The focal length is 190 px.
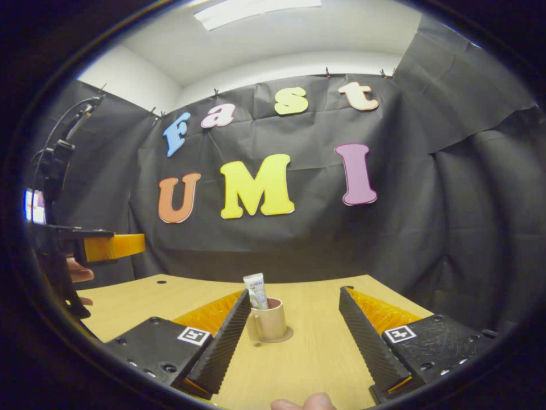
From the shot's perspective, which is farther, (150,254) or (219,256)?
(150,254)

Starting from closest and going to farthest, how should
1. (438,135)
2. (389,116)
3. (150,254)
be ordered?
(438,135), (389,116), (150,254)

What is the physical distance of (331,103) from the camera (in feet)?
2.81

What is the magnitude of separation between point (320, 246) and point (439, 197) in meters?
0.61

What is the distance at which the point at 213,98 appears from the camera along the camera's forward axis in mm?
1130

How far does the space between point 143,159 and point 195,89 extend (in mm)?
1131

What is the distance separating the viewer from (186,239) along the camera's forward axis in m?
0.91

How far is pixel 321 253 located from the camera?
0.72 m

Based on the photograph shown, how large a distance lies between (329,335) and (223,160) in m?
0.97

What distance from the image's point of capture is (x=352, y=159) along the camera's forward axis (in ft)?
2.33

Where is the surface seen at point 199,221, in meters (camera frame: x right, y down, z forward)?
(-0.388, 0.097, 0.910)

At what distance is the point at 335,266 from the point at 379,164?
0.54 m

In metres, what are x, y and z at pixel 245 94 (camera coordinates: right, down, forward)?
(-0.211, -0.849, 1.029)

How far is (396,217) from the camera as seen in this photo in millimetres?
634

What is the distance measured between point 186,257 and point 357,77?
1660 millimetres

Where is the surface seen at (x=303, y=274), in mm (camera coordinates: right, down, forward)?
(128, 343, 734)

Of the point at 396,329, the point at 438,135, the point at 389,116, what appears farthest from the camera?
the point at 389,116

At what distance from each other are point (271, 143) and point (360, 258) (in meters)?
0.76

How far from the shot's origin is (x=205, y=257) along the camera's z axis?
0.86 meters

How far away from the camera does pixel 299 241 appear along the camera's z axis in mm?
752

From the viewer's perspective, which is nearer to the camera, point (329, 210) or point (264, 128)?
point (329, 210)

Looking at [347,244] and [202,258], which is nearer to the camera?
[347,244]

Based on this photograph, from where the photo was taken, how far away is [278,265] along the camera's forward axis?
2.504 feet
